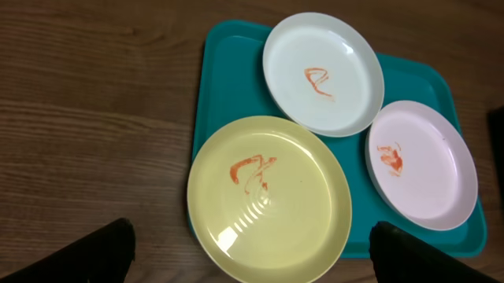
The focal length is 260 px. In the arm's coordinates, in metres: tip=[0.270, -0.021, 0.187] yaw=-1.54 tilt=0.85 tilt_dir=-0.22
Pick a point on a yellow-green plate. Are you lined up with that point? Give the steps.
Yellow-green plate: pixel (270, 203)
Where the gripper would land if it went straight down: (203, 235)
Gap right in the picture ≈ 0.073 m
Gap up in the picture ≈ 0.035 m
Picture right, in the arm's axes = (cos(yaw), sin(yaw)) = (cos(-1.54), sin(-1.54)) = (0.031, -1.000)
Picture up, in the arm's axes = (-sin(yaw), cos(yaw)) = (1.000, 0.031)
Move = gap right × picture right + gap up × picture up = 0.073 × (0.031, -1.000) + 0.035 × (1.000, 0.031) = (0.037, -0.072) m
New position = tip + move = (0.270, -0.021) + (0.037, -0.072) = (0.307, -0.093) m
Distance to move = √(0.037² + (-0.072)²) = 0.081 m
Lined up (within 0.02 m)? 0.081 ≥ 0.02, so no
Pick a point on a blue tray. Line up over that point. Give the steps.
Blue tray: pixel (235, 98)
Where the gripper would land if it went straight down: (203, 235)
Gap right in the picture ≈ 0.030 m
Gap up in the picture ≈ 0.166 m
Picture right, in the arm's axes = (cos(yaw), sin(yaw)) = (cos(-1.54), sin(-1.54)) = (0.031, -1.000)
Picture up, in the arm's axes = (-sin(yaw), cos(yaw)) = (1.000, 0.031)
Move = gap right × picture right + gap up × picture up = 0.030 × (0.031, -1.000) + 0.166 × (1.000, 0.031) = (0.167, -0.025) m
New position = tip + move = (0.270, -0.021) + (0.167, -0.025) = (0.437, -0.046) m
Distance to move = √(0.167² + (-0.025)²) = 0.169 m
Already lined up (within 0.02 m)? 0.169 ≥ 0.02, so no
